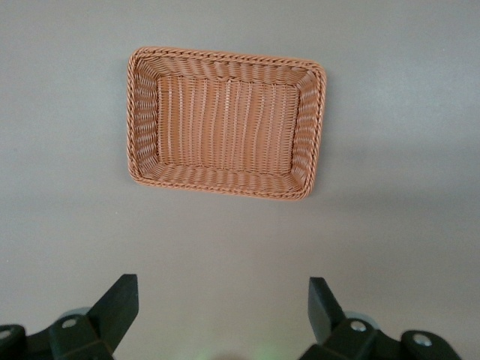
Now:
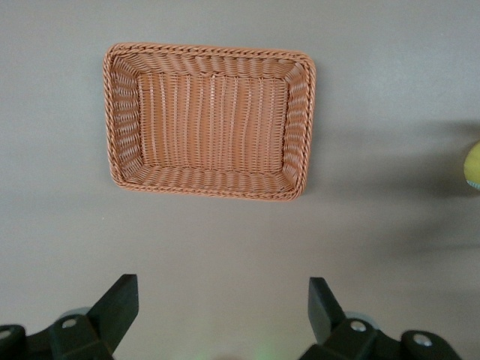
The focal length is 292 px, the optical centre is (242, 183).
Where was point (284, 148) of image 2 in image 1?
[293, 150]
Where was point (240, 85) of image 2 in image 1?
[254, 90]
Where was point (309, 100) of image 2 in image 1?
[319, 105]
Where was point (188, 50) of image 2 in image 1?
[208, 56]
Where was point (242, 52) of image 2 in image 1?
[258, 59]
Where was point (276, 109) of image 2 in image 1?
[287, 114]
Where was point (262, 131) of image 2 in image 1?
[273, 134]
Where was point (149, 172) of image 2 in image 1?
[164, 170]
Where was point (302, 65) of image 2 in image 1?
[314, 73]
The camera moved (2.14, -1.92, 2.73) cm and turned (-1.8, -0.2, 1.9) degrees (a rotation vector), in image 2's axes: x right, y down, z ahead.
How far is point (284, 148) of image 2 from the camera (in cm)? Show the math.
In image 1: (293, 150)
Lens distortion: small
Without the rotation = (293, 150) rotated by (1.8, 0.2, -1.9) degrees = (293, 139)
Disparity in x = 293 - 284 = 9 px, too small to triangulate
Depth: about 53.9 cm
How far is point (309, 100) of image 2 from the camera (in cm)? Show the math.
In image 1: (319, 105)
Lens distortion: small
Without the rotation = (319, 105) rotated by (1.8, 0.2, -1.9) degrees = (318, 92)
Disparity in x = 318 - 309 = 9 px, too small to triangulate
Depth: about 46.6 cm
